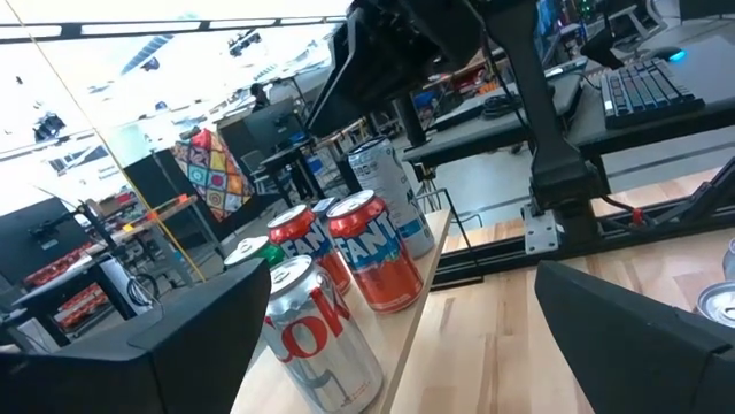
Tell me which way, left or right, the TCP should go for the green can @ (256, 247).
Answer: Left, as far as I can tell.
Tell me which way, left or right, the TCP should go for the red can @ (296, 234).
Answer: Left, as far as I can tell.
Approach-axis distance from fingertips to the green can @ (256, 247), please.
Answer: About 25.4 cm.
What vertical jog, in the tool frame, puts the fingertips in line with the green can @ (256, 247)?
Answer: Move the gripper 11.3 cm down.
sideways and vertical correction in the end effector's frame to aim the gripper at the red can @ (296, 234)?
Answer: Shift 10.0 cm left and 12.3 cm down.
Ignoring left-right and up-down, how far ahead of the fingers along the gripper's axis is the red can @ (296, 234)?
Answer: Close to 31.2 cm.
